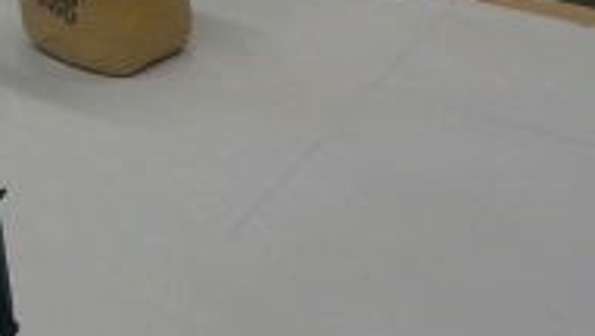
The picture puts the spot at (593, 235) at a depth of 24.2 centimetres.
Relative to the camera, the spot at (141, 215) sits at a depth of 23.3 centimetres.
The actual distance between the spot at (194, 147) and the spot at (328, 334) is close to 10.8 centimetres.
Between the spot at (35, 215) and the spot at (194, 147), the object deeper in the scene is the spot at (194, 147).
The spot at (363, 20) is at a depth of 39.9 centimetres.
